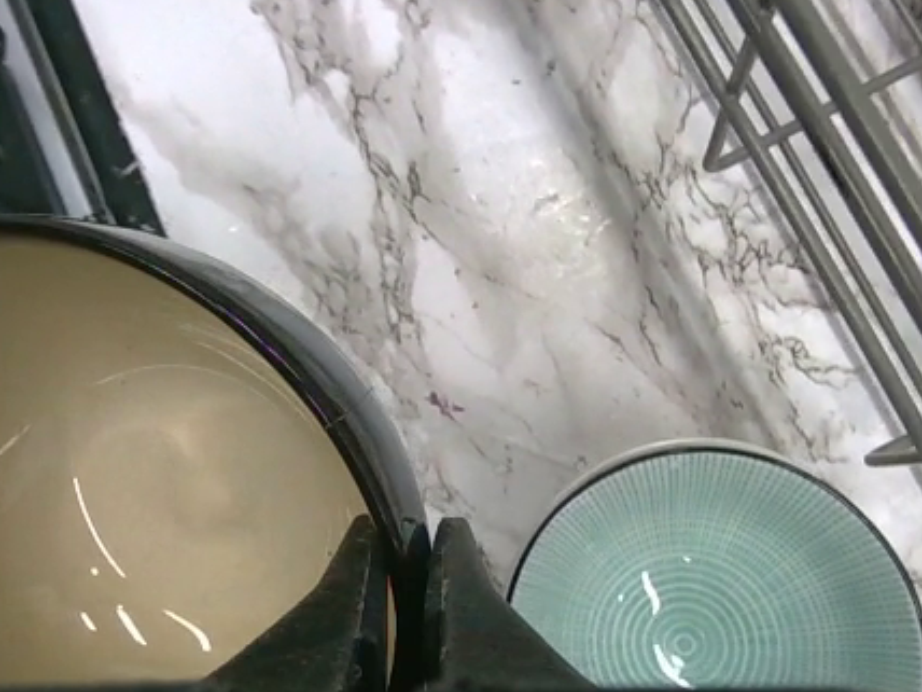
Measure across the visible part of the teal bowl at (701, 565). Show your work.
Physical size ≈ 10.4 cm
Edges: (528, 547), (917, 596)
Size in the image = √((917 − 528)² + (596 − 547)²) = 392 px
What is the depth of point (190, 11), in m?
0.35
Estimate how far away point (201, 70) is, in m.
0.35
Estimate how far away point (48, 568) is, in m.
0.16
